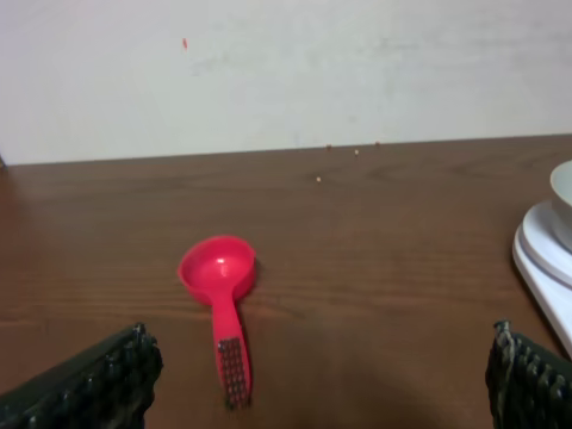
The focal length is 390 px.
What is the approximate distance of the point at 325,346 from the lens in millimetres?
289

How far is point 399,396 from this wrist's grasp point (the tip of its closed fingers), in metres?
0.186

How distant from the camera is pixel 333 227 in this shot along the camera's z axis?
42.0 cm

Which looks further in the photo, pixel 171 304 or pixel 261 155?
pixel 261 155

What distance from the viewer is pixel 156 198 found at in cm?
52.7

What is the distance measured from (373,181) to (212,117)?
0.890 ft

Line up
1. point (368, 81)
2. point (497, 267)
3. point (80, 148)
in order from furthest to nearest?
point (80, 148) → point (368, 81) → point (497, 267)

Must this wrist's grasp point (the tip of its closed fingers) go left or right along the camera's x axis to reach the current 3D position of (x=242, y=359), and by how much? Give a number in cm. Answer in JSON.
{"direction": "left", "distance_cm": 3.9}

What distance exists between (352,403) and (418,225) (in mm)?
214

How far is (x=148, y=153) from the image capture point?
0.651 m

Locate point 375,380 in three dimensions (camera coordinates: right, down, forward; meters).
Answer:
(0.062, 0.113, 0.258)

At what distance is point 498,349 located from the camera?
0.088 metres

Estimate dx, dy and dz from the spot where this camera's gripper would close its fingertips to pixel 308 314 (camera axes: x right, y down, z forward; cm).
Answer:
(1.0, 4.8, 22.3)

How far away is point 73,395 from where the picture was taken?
6.9cm

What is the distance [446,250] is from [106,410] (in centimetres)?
34.0

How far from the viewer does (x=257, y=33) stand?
534 mm

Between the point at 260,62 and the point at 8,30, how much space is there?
0.347 m

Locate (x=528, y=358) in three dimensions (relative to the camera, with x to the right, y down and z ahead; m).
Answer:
(0.050, 0.030, 0.075)

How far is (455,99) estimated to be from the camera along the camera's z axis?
548mm

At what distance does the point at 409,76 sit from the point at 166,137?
0.383 metres

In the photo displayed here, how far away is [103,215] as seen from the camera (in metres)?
0.503

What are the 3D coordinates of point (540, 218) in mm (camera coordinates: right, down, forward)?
(227, 4, 323)

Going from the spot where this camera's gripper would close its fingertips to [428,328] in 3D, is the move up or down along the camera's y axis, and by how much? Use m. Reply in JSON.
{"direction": "down", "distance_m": 0.054}

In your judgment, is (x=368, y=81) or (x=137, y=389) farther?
(x=368, y=81)

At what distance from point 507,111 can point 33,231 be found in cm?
65.5

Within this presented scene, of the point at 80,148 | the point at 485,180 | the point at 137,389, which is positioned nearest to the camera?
the point at 137,389
